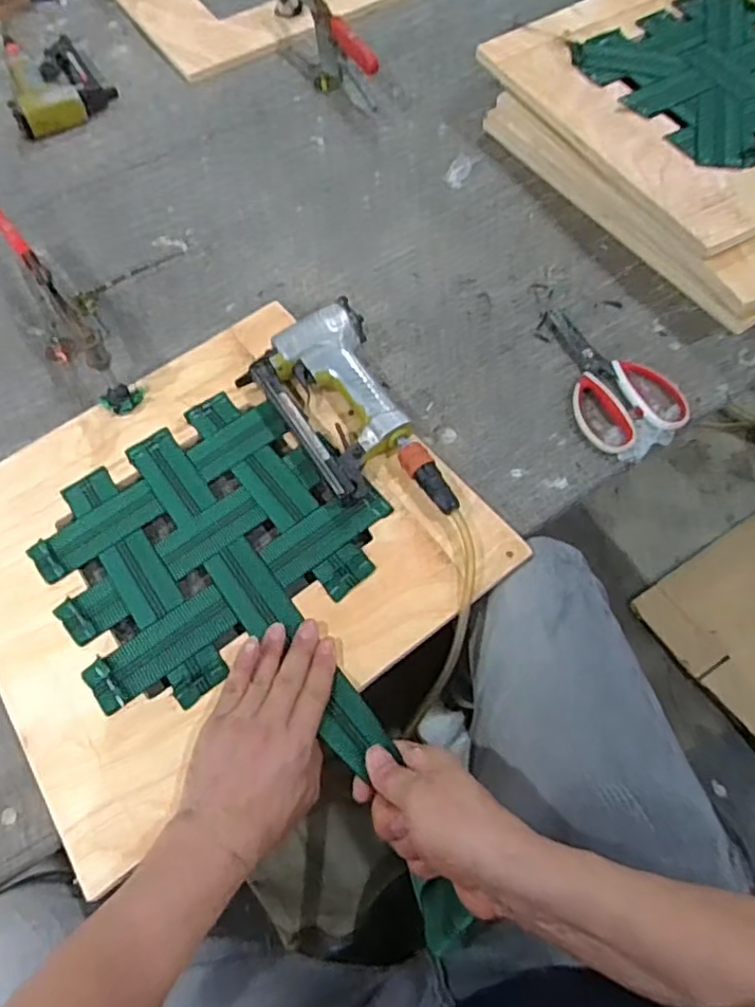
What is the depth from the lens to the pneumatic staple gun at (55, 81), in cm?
95.6
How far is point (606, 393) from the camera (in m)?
0.666
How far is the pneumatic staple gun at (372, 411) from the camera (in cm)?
62.8
